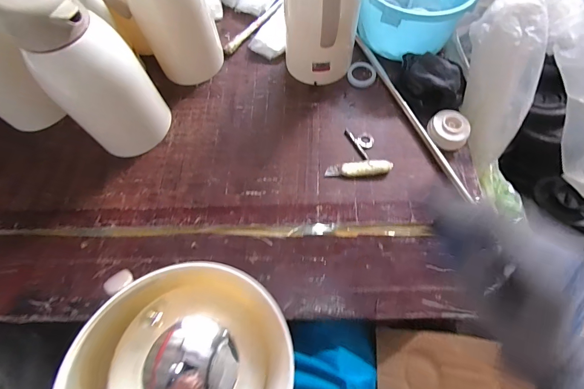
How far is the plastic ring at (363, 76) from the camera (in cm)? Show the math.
Edge pixels: (346, 75), (376, 75)
Actual size parallel to the image plane ~ 6.0 cm
Apparent size = 376 - 346 = 30 px
Focal length ~ 330 px
Depth = focal length * actual size / apparent size = 330 * 6.0 / 30 = 66.0 cm
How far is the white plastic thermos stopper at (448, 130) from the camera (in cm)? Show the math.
Edge pixels: (426, 128), (470, 128)
Actual size parallel to the image plane ~ 7.8 cm
Apparent size = 470 - 426 = 44 px
Depth = focal length * actual size / apparent size = 330 * 7.8 / 44 = 58.5 cm
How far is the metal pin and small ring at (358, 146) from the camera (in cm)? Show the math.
Edge pixels: (346, 129), (368, 160)
Actual size parallel to the image plane ~ 6.8 cm
Apparent size = sqrt((368 - 346)**2 + (160 - 129)**2) = 38 px
Depth = focal length * actual size / apparent size = 330 * 6.8 / 38 = 59.1 cm
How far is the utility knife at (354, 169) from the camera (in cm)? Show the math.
Edge pixels: (324, 174), (393, 166)
Actual size parallel to the image plane ~ 11.6 cm
Apparent size = sqrt((393 - 324)**2 + (174 - 166)**2) = 69 px
Depth = focal length * actual size / apparent size = 330 * 11.6 / 69 = 55.5 cm
